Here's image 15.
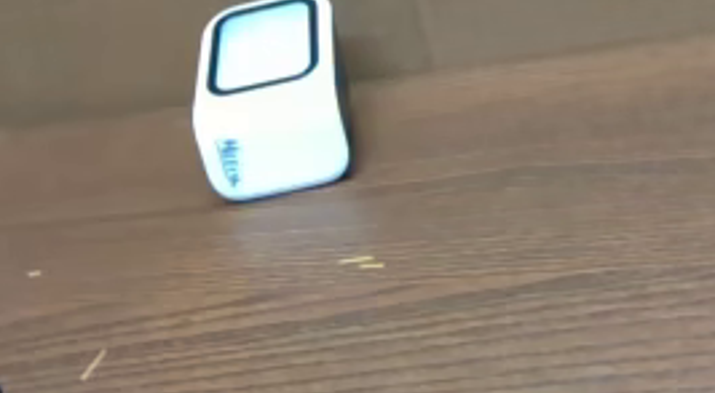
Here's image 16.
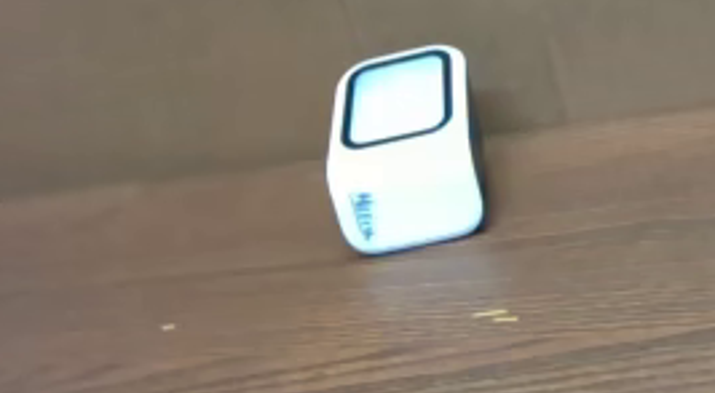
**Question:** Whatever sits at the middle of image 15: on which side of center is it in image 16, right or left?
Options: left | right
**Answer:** right

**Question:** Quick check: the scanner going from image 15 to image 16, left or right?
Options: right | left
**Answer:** right

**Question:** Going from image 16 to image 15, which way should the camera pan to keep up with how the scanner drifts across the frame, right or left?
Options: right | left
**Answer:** left

